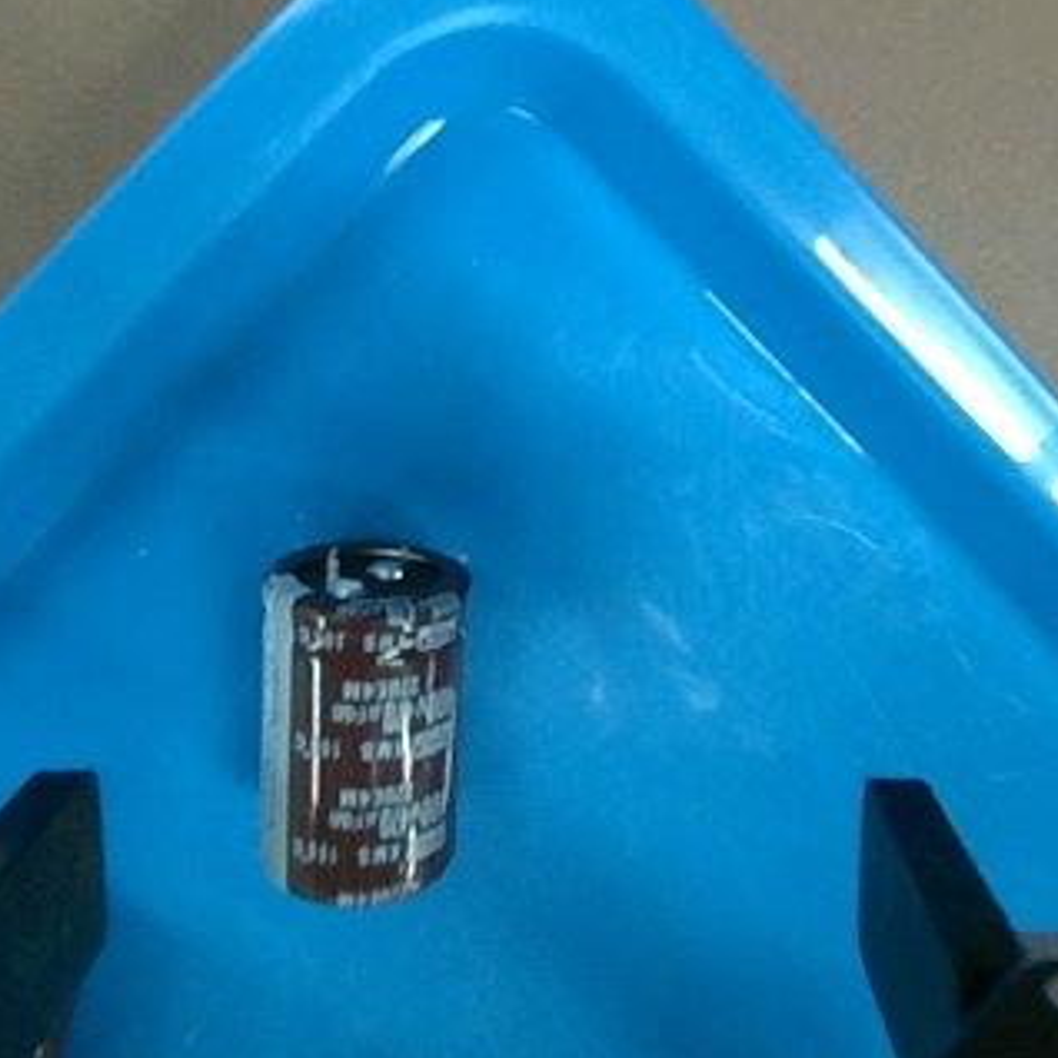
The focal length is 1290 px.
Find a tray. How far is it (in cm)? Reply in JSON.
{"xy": [497, 277], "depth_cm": 19.7}
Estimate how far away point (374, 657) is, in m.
0.178
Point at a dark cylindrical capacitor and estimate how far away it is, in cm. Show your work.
Location: (364, 620)
Endpoints: (365, 543), (365, 903)
Size in pixels = 903 − 543 = 360 px
Real size ≈ 5.1 cm
Distance from the camera = focal length × real size / size in pixels = 1290 × 5.1 / 360 = 18.3 cm
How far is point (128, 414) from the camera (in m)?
0.191
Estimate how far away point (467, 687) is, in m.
0.210
